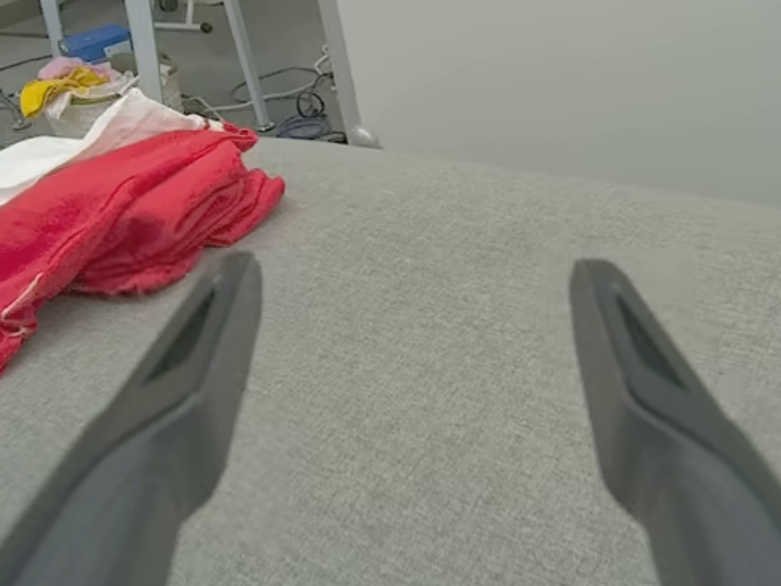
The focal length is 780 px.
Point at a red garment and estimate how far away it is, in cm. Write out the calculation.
Pixel: (103, 231)
Endpoints: (44, 176), (107, 292)
Apparent size = √((107 - 44)² + (292 - 176)²) = 132 px
True size ≈ 6.8 cm
Distance from the camera = focal length · true size / apparent size = 780 · 6.8 / 132 = 40.2 cm
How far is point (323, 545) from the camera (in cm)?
25.1
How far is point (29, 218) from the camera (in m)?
0.391
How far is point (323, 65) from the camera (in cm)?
197.4
